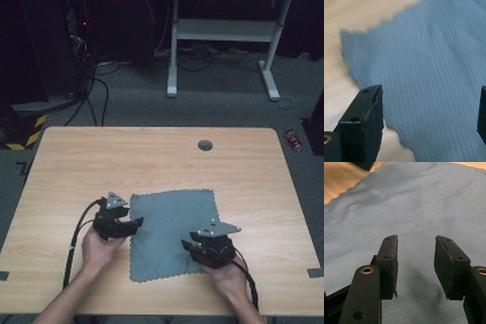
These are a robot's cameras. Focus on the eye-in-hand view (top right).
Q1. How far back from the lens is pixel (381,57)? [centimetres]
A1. Roughly 15.4 cm.

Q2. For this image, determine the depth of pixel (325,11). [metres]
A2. Roughly 0.174 m from the viewpoint.

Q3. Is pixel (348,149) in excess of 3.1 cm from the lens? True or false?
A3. true

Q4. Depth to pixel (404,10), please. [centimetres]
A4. Roughly 18.2 cm from the viewpoint.

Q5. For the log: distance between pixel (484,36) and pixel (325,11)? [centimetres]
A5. I'd say 12.9 cm.

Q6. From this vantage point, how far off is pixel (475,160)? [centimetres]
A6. Close to 12.1 cm.

